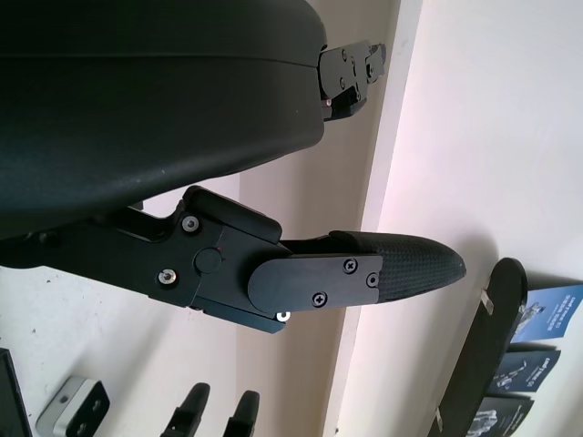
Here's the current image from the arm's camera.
<question>what is distance of pixel (522,134) to the camera</question>
<answer>25.5cm</answer>
<question>what is distance of pixel (474,101) to the camera</question>
<answer>24.8cm</answer>
<question>what is distance of pixel (557,61) to the camera</question>
<answer>23.7cm</answer>
<question>what is distance of pixel (357,194) to the camera</question>
<answer>27.5cm</answer>
<question>what is distance of pixel (488,119) to the camera</question>
<answer>25.2cm</answer>
<question>what is distance of pixel (496,362) to the camera</question>
<answer>28.9cm</answer>
<question>Guess how far pixel (528,39) is from the lens.</question>
<answer>23.2cm</answer>
<question>Kindly provide the distance between pixel (488,119) and pixel (357,194).</question>
<answer>10.6cm</answer>
